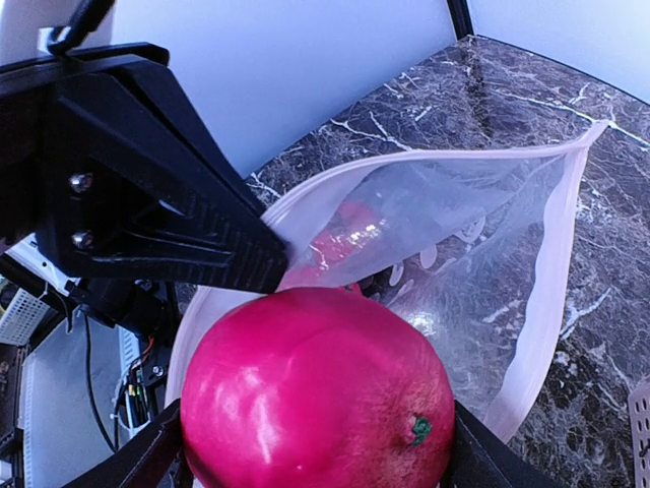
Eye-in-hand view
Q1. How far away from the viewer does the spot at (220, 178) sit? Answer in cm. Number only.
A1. 9.0

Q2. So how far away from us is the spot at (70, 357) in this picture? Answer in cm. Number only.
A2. 51.8

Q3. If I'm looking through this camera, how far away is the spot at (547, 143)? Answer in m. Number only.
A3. 0.348

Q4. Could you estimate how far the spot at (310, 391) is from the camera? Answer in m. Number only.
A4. 0.063

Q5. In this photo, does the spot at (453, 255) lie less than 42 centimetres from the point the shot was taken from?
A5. yes

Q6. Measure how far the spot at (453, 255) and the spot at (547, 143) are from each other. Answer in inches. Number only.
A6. 7.8

